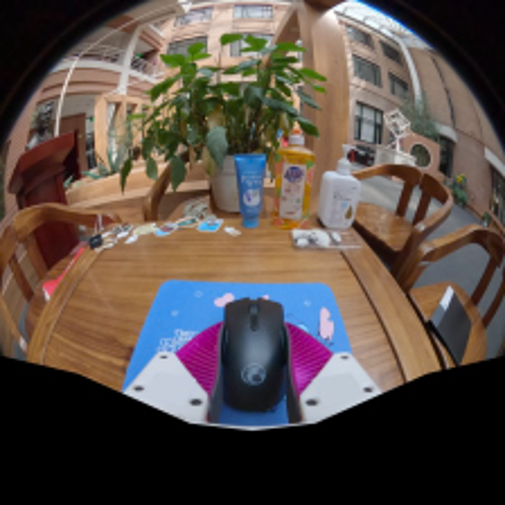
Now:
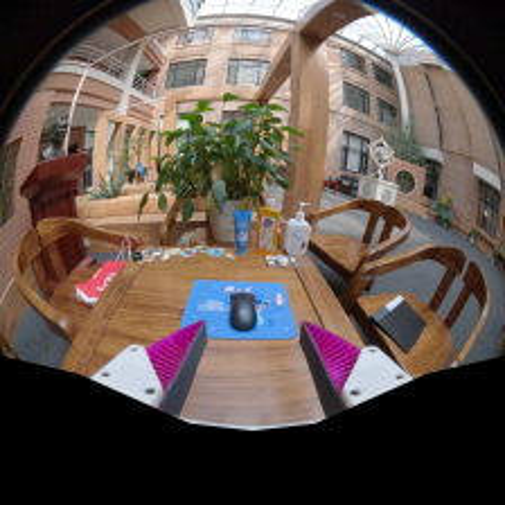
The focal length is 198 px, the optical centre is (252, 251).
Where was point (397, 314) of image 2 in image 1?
[451, 314]
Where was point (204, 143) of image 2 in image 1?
[197, 88]
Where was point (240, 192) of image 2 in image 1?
[248, 146]
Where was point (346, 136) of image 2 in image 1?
[359, 106]
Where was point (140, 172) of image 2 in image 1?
hidden
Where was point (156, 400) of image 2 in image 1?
on the gripper
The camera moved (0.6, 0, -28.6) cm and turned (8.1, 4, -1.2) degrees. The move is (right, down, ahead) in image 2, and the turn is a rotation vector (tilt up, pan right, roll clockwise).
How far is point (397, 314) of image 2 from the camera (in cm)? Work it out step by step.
Same point in image 1: (451, 314)
Lens distortion: too large to triangulate
Estimated depth ≈ 63.1 cm
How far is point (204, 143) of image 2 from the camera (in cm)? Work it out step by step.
Same point in image 1: (197, 88)
Lens distortion: too large to triangulate
Estimated depth ≈ 92.1 cm
